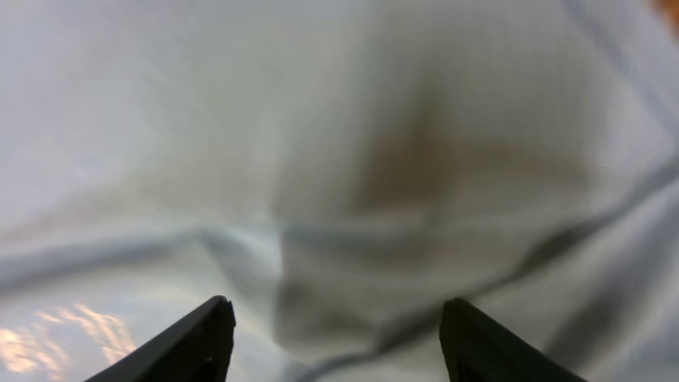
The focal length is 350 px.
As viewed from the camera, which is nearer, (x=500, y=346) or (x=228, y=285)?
(x=500, y=346)

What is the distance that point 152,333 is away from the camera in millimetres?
163

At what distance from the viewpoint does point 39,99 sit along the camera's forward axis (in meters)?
0.143

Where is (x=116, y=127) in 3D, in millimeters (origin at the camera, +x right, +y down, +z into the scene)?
(-90, -25, 139)

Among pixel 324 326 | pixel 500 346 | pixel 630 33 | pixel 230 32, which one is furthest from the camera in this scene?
pixel 324 326

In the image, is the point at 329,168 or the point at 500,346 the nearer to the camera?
the point at 500,346

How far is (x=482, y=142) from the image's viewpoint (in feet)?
0.371

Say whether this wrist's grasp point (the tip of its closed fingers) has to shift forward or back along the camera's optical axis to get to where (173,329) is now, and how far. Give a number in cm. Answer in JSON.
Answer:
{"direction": "back", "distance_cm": 2.3}

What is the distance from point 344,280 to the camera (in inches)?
5.34

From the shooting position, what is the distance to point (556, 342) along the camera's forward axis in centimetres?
12.4

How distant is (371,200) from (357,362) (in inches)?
2.81

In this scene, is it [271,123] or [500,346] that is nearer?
[500,346]

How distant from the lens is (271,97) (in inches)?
4.85

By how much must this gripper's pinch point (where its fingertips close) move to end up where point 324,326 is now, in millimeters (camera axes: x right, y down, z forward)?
(-5, 22, 48)

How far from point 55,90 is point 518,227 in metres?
0.188

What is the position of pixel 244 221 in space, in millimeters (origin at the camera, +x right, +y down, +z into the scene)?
(-37, 13, 138)

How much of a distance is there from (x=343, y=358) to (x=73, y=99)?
155 millimetres

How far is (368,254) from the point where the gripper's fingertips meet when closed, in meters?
0.039

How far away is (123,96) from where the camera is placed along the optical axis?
0.135m

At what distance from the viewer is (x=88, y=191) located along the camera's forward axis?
0.491 feet

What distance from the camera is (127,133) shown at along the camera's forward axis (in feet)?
0.454

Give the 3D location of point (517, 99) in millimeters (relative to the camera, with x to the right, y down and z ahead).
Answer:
(57, -29, 108)

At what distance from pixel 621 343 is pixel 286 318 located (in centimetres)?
12.4

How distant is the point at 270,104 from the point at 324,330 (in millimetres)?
93

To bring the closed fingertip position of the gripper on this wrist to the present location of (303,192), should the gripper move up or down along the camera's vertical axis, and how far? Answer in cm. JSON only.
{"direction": "up", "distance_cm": 3.4}

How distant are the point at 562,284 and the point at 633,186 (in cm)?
3.9

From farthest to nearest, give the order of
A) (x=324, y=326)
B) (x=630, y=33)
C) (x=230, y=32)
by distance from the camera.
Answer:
1. (x=324, y=326)
2. (x=230, y=32)
3. (x=630, y=33)
